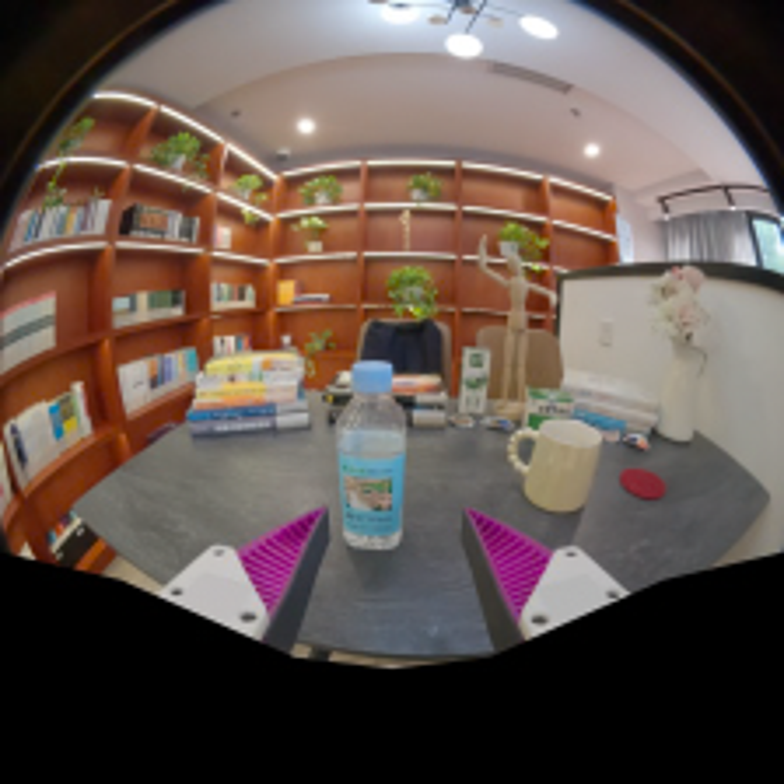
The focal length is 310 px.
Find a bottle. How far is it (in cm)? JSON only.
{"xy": [372, 432], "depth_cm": 22.2}
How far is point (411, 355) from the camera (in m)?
1.185
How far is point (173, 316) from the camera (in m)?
1.529
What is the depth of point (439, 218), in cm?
228.8
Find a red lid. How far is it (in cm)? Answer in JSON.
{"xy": [642, 484], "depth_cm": 30.9}
